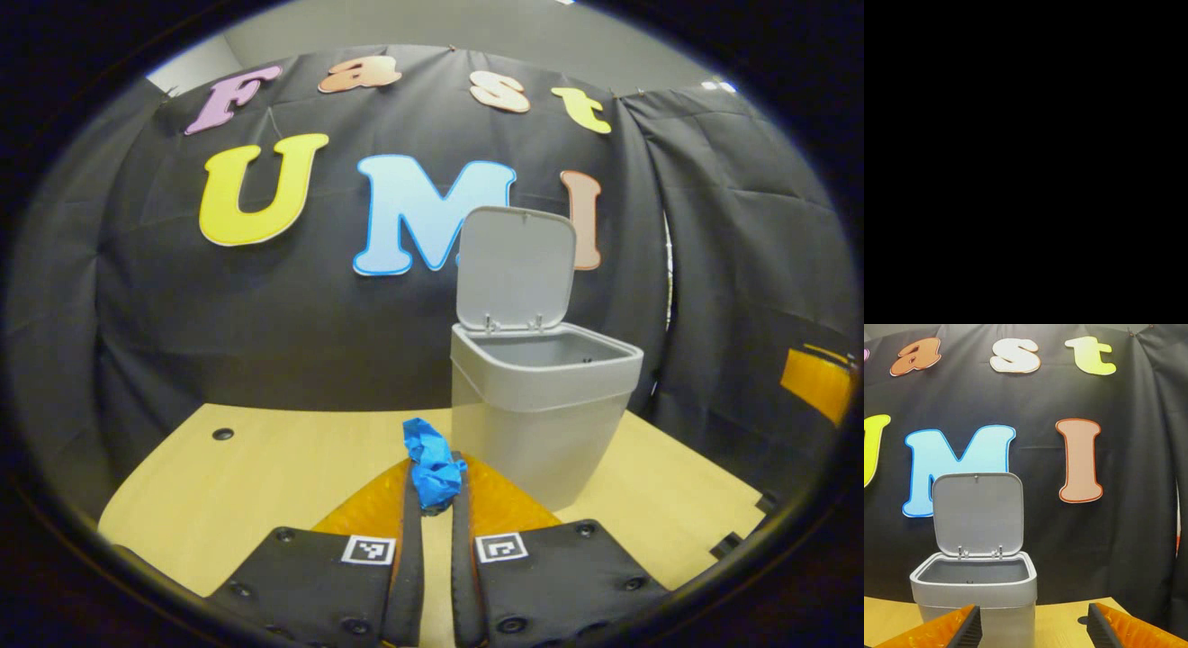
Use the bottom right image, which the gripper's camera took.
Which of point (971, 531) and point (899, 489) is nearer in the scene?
point (971, 531)

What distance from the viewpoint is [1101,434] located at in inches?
29.17

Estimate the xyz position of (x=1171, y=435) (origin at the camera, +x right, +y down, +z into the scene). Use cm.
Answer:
(49.2, -21.2, 67.1)

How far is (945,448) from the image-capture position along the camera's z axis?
2.192ft

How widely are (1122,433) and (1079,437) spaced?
172mm

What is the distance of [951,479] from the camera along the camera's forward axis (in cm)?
44.9

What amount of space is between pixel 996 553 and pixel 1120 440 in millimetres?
592

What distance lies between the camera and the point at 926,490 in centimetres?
64.7

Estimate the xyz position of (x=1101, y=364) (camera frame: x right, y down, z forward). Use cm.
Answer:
(28.8, -55.5, 77.7)

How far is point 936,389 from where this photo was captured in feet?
2.336

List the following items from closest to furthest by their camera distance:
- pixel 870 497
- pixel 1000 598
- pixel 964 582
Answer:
1. pixel 1000 598
2. pixel 964 582
3. pixel 870 497

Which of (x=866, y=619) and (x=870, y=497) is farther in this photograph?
(x=870, y=497)

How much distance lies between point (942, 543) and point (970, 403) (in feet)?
1.691

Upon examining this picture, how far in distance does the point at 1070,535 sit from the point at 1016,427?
42.3cm

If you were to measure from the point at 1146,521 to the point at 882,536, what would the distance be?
0.883 m

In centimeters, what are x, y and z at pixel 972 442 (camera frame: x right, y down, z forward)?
(-16.1, -15.1, 67.8)

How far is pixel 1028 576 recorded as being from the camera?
13.86 inches

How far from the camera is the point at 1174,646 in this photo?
0.067m

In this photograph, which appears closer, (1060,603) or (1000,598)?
(1000,598)

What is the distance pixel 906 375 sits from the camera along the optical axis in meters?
0.714

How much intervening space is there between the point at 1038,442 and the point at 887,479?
50.1 cm

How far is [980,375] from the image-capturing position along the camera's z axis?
2.400 feet

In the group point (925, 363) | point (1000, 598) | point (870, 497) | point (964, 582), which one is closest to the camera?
point (1000, 598)
